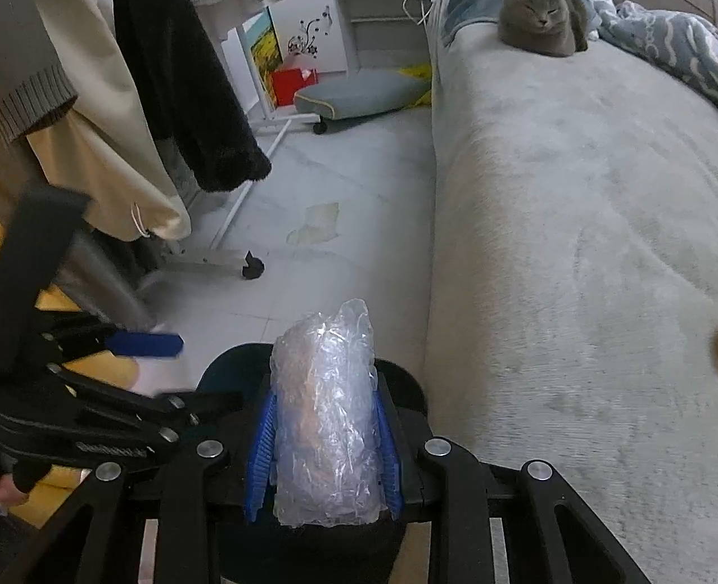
Of the two, the spot at pixel <320, 212> and the spot at pixel <612, 322>, which is closest to the camera?
spot at pixel <612, 322>

How far does the camera sit from the spot at pixel <162, 327>? (Unit: centimetres)
69.5

I'd like the distance from the camera to the spot at pixel <130, 396>. (Unit: centimetres)
11.9

how far between the spot at pixel <366, 497> and the spot at pixel <598, 268>
(Unit: centimetres)
16.3

Looking at this photo, is the spot at pixel <366, 497> or the spot at pixel <598, 268> farther from where the picture was taken?
spot at pixel <598, 268>

